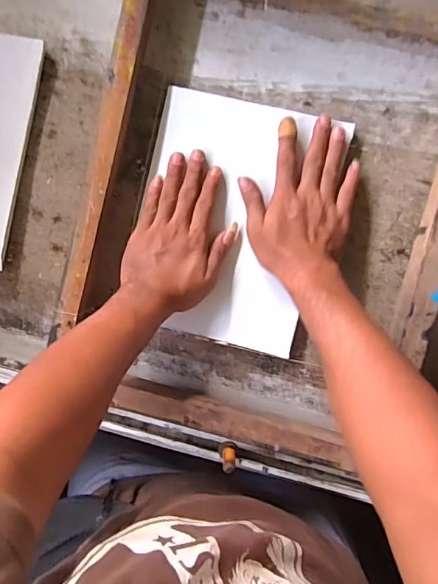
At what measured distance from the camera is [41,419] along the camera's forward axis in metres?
0.327

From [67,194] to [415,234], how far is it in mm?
405

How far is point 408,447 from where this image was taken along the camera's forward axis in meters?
0.382

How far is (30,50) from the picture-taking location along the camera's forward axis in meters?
0.502

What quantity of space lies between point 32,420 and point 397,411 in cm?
28.0

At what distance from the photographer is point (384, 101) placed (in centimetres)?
53.6

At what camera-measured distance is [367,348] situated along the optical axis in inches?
17.08

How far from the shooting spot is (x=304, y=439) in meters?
0.538

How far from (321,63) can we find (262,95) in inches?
2.80

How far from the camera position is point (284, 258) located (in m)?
0.511

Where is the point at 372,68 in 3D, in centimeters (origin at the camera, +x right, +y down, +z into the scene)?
(16.6, -24.9, 52.8)

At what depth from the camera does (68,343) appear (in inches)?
15.64

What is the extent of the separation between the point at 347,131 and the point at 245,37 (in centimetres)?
15.6

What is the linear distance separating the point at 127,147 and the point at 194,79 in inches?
4.27

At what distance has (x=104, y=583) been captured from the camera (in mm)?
276

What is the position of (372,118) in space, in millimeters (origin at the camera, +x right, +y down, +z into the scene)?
(169, -197, 539)

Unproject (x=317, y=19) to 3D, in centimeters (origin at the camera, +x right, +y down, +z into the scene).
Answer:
(10.6, -30.3, 52.1)

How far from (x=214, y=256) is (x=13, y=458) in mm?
303
